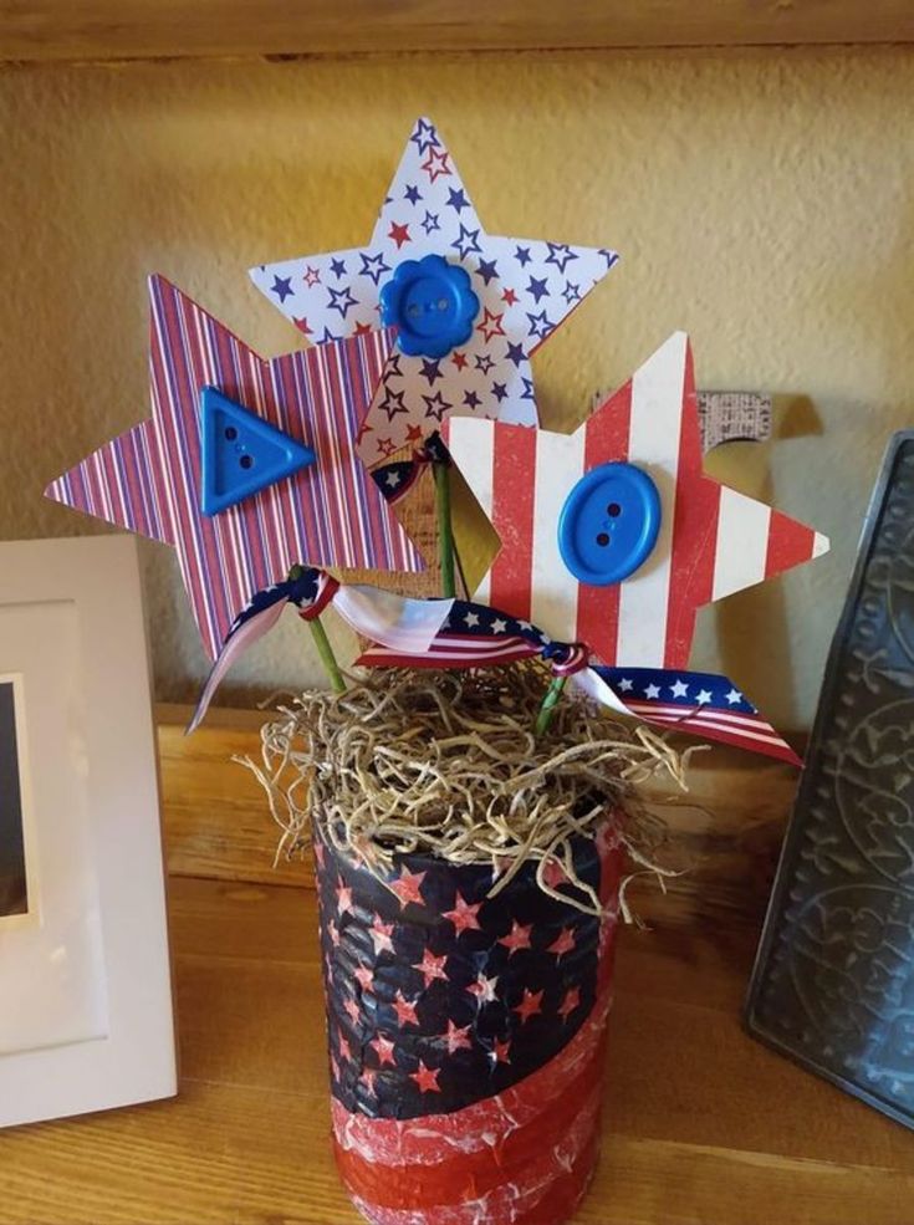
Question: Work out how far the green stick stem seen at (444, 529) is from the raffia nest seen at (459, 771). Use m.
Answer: 0.080 m

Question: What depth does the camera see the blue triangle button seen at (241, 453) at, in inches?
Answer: Roughly 17.4 in from the viewpoint.

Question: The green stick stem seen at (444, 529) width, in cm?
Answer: I'd say 0.4 cm.

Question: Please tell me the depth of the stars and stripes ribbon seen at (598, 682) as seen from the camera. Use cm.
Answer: The camera is 43.7 cm from the stars and stripes ribbon seen at (598, 682).

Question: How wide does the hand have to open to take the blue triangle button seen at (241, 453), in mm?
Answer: I'd put it at 28 mm.

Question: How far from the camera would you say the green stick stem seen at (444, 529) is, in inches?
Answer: I'd say 19.3 in.

